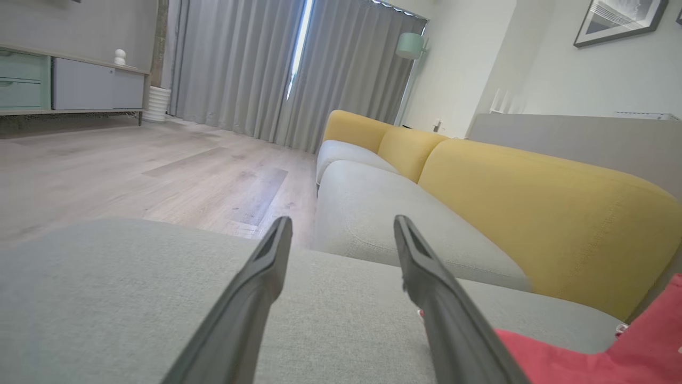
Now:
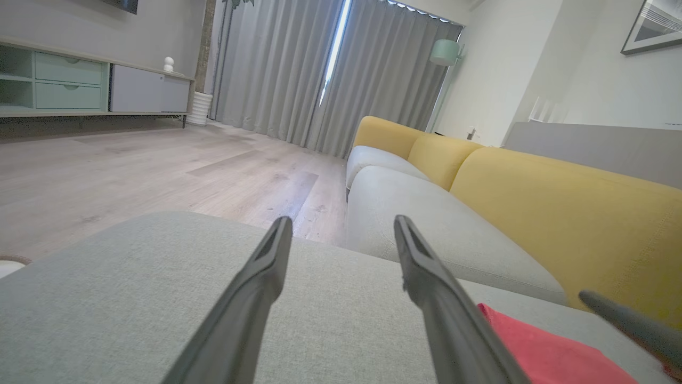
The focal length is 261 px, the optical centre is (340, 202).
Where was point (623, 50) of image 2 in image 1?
[576, 42]
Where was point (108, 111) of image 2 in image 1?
[52, 109]
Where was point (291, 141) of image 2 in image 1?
[258, 136]
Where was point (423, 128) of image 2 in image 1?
[391, 121]
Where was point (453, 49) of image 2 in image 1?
[418, 43]
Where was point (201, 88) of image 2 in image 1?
[158, 83]
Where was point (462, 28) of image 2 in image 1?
[426, 21]
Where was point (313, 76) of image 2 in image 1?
[279, 69]
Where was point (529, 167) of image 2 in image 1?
[491, 157]
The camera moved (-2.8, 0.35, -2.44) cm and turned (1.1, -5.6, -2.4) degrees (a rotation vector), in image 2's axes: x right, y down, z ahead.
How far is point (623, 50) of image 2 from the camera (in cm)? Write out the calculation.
Match in image 1: (576, 42)
Lens distortion: too large to triangulate
Depth by eye: about 129.0 cm
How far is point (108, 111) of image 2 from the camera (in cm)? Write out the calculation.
Match in image 1: (52, 109)
Lens distortion: too large to triangulate
Depth by eye: about 170.1 cm
